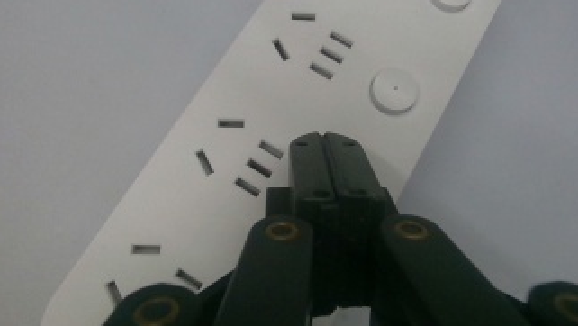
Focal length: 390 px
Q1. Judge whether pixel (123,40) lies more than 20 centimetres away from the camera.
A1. no

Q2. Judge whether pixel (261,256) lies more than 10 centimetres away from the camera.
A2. no

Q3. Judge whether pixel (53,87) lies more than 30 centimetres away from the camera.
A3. no

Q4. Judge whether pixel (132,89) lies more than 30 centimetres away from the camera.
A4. no

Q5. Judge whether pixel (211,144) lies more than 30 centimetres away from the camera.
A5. no

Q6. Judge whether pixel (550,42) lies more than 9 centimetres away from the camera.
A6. yes

